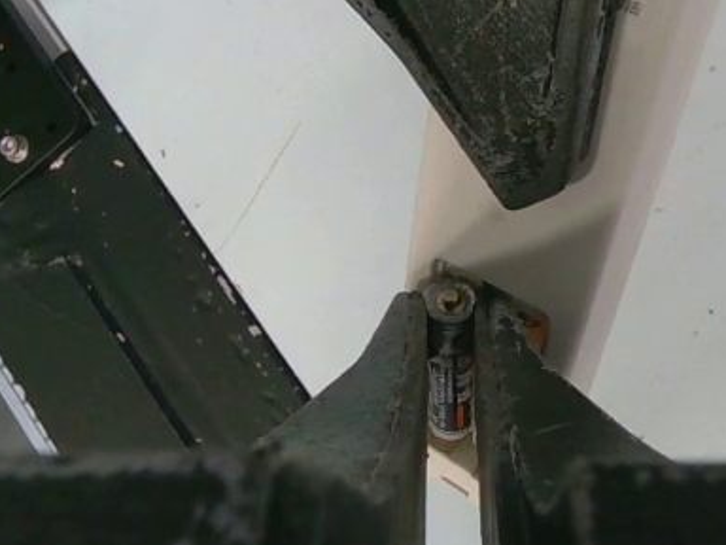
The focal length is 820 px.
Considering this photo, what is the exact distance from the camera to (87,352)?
421mm

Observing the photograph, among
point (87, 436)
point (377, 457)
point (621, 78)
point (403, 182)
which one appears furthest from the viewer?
point (87, 436)

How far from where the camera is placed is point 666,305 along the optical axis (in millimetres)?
345

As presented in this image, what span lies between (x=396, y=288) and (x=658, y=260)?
12.0cm

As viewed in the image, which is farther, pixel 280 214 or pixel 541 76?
pixel 280 214

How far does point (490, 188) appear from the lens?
0.390 ft

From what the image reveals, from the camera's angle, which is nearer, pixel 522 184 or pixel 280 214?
pixel 522 184

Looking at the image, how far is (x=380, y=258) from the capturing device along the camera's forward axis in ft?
1.25

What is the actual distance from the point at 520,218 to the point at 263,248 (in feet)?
0.94

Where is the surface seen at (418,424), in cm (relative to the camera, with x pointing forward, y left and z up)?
(9.4, -0.7, -1.7)

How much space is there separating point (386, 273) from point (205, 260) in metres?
0.09

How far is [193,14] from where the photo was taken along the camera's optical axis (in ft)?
1.34

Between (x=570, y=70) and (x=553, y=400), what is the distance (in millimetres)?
41

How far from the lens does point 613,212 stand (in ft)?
0.37

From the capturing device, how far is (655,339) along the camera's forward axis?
347 mm

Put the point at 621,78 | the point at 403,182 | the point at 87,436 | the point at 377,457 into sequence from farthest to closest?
the point at 87,436
the point at 403,182
the point at 621,78
the point at 377,457

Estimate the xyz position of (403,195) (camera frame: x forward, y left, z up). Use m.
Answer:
(0.379, -0.020, 0.036)

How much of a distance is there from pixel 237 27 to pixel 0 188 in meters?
0.14

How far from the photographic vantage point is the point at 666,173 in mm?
345

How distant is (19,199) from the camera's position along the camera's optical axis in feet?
1.42

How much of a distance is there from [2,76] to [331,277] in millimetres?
200

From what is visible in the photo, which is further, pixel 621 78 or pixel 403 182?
pixel 403 182

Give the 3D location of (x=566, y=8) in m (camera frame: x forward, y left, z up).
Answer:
(0.094, -0.025, 0.032)
